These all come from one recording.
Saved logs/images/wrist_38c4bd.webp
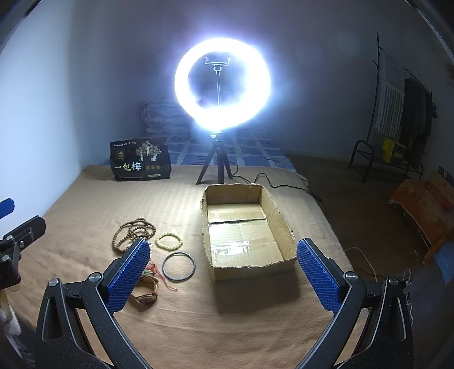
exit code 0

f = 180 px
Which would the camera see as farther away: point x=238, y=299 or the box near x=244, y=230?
From the camera's viewpoint, the farther of point x=238, y=299 and the box near x=244, y=230 is the box near x=244, y=230.
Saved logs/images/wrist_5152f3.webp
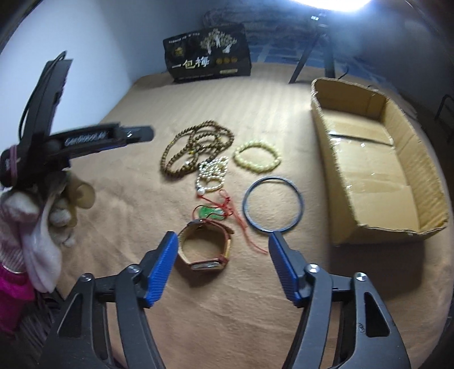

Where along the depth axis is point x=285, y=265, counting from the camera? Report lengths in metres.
Relative to the camera, point x=285, y=265 sits at a depth of 0.080 m.
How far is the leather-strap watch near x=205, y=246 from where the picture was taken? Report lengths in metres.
In this image, the depth of the leather-strap watch near x=205, y=246 is roughly 0.182 m.
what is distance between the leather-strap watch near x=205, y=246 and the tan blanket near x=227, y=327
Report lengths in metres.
Going straight from the leather-strap watch near x=205, y=246 to the tan blanket near x=227, y=327 covers 0.091 m.
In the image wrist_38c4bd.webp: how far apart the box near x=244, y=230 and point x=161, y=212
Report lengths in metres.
distance from the box near x=244, y=230 to point x=161, y=212 is roughly 0.237 m
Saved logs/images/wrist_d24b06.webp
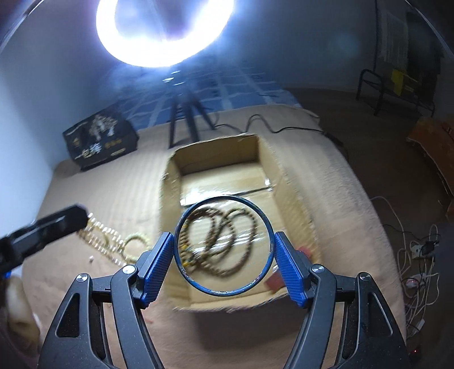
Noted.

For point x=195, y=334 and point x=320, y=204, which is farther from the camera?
Checking point x=195, y=334 against point x=320, y=204, the farther from the camera turns out to be point x=320, y=204.
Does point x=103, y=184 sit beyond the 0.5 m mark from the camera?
No
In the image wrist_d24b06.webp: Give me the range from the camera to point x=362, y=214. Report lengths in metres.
Seen from the camera, point x=362, y=214 lies at a depth of 0.235 m.
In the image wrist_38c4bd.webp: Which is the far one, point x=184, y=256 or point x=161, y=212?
Of the two, point x=184, y=256 and point x=161, y=212, the farther is point x=161, y=212.
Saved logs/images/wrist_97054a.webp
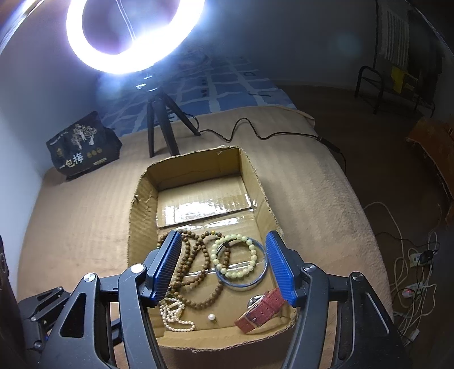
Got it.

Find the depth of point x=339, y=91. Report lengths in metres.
Along the camera's viewing axis, point x=339, y=91 is 1.248 m out.
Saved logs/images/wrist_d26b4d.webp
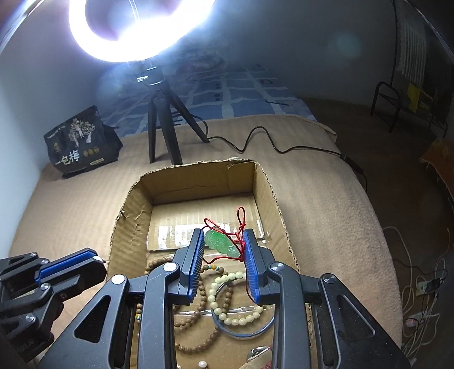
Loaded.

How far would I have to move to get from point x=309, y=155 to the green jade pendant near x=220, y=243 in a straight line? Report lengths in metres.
The distance separating point x=309, y=155 and the green jade pendant near x=220, y=243 is roughly 0.270 m.
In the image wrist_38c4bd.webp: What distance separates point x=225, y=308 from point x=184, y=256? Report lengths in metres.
From point x=225, y=308 to point x=184, y=256 it is 0.144 m.
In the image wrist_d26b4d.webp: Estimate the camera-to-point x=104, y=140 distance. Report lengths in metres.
Relative to the camera, point x=104, y=140 sits at a depth of 0.329 m.
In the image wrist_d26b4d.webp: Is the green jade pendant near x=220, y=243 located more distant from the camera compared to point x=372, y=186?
No
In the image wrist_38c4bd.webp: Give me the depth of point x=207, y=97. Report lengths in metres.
The camera is separated from point x=207, y=97 by 0.442 m.
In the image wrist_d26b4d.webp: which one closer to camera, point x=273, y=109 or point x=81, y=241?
In the depth comparison of point x=273, y=109 and point x=81, y=241, the closer one is point x=81, y=241.
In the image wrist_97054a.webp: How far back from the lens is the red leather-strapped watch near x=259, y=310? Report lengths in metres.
The distance from the camera to the red leather-strapped watch near x=259, y=310 is 0.128 m.
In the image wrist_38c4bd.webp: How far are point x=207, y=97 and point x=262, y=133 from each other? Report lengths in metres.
Taking depth into account, point x=207, y=97 and point x=262, y=133 are 0.951 m apart.
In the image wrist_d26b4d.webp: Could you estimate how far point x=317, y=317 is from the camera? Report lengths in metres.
Point x=317, y=317 has a depth from the camera of 0.054 m.
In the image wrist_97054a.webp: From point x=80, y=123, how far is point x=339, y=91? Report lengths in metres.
Point x=339, y=91 lies at a distance from point x=80, y=123 of about 1.952 m.
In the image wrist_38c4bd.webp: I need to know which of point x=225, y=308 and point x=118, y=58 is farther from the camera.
For point x=225, y=308 versus point x=118, y=58, the deeper object is point x=118, y=58.
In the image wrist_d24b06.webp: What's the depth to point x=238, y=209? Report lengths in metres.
Point x=238, y=209 is at a depth of 0.273 m.
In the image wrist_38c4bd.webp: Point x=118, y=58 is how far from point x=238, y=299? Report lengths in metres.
Point x=238, y=299 and point x=118, y=58 are 1.268 m apart.
